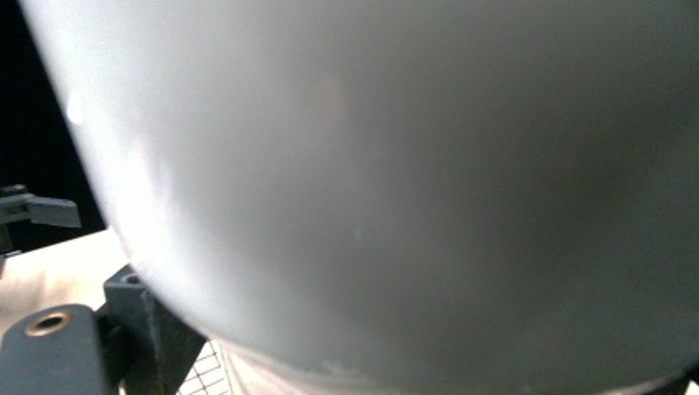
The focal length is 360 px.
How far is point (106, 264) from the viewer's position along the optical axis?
0.39m

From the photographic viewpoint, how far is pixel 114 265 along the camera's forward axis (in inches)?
15.13

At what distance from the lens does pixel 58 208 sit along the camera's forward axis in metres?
0.33

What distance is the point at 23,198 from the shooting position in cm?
32.5

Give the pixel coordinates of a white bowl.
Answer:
(396,180)

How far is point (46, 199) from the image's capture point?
1.099 ft

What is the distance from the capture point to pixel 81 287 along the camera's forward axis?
36.0 cm
